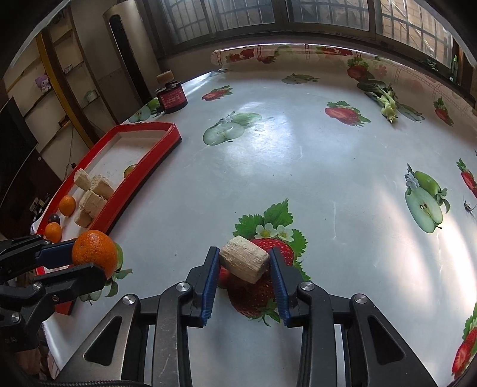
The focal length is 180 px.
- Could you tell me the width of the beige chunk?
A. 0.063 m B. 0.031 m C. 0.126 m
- B. 0.031 m
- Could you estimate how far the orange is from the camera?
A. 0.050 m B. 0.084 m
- B. 0.084 m
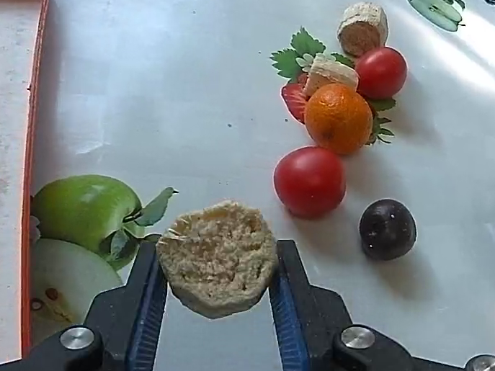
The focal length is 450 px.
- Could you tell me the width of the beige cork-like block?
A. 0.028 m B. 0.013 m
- A. 0.028 m
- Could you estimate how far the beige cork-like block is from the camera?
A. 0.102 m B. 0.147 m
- A. 0.102 m
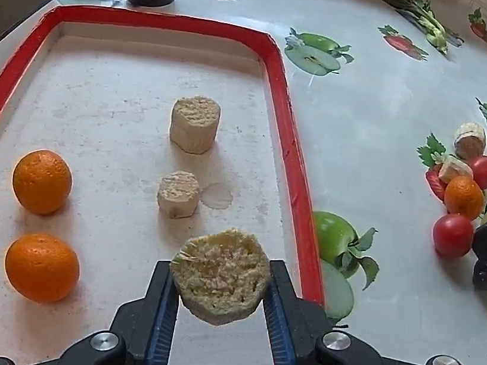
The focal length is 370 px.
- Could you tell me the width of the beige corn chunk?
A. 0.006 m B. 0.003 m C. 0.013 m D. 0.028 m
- D. 0.028 m
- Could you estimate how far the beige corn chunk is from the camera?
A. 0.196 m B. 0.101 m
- B. 0.101 m
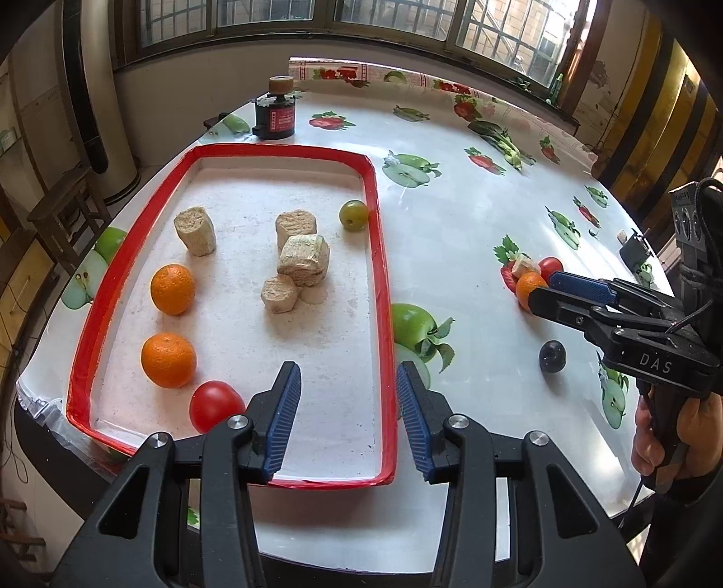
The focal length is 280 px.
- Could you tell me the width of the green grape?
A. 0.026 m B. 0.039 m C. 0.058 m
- A. 0.026 m
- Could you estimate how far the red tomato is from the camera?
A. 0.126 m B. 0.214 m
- A. 0.126 m
